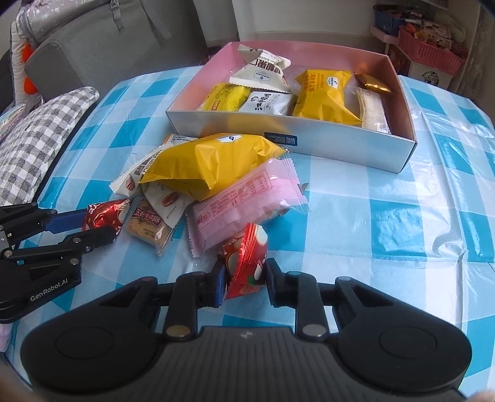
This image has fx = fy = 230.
Operator: Does the yellow pack at (x=200, y=168) stretch wider than 6.3 cm? Yes or no?
Robot: No.
Operator: In the actual world, the yellow pack at (x=200, y=168) is how far from the pink pack at (x=263, y=194)?
Robot: 4.6 cm.
Operator: The yellow pack at (x=200, y=168) or the box at (x=344, y=143): which one is farther away from the camera?
Robot: The box.
